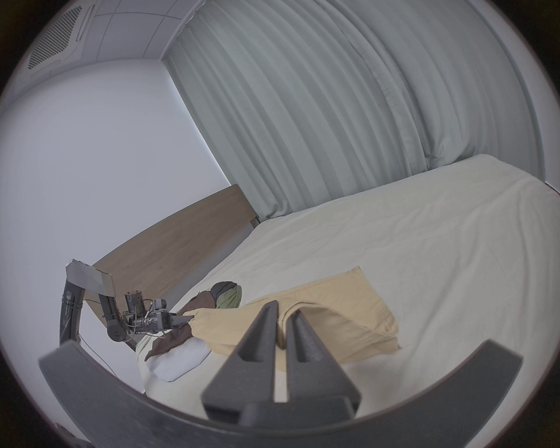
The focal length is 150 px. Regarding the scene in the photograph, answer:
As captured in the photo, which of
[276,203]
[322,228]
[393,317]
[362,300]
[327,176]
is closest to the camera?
[393,317]

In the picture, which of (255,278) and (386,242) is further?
(255,278)

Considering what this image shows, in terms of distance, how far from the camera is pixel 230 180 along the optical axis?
143.8 centimetres

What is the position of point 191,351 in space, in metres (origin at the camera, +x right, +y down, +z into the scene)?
(-0.285, 0.410, 0.352)

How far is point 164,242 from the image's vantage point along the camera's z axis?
851 millimetres

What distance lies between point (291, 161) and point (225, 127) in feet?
2.302

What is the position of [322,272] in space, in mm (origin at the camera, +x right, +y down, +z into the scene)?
(145, 159, 481)

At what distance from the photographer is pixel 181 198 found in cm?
107.8

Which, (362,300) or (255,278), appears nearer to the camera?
(362,300)

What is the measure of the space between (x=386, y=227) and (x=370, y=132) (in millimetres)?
698

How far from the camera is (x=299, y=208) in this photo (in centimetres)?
133.2

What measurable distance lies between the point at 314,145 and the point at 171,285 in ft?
4.472

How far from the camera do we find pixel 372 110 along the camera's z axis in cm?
71.9

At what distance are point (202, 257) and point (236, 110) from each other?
1.233 meters

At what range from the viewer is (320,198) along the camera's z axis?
1191 mm

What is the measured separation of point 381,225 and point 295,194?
849 millimetres

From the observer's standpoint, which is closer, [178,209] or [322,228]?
[322,228]

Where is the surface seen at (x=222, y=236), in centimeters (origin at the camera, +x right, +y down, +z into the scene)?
(-47.2, 10.3, 120.3)

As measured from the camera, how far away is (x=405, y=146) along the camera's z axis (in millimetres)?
700

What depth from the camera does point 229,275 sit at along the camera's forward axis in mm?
780

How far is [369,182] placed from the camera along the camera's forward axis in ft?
3.091

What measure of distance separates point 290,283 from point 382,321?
1.057 ft

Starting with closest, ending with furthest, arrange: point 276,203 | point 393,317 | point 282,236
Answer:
point 393,317
point 282,236
point 276,203
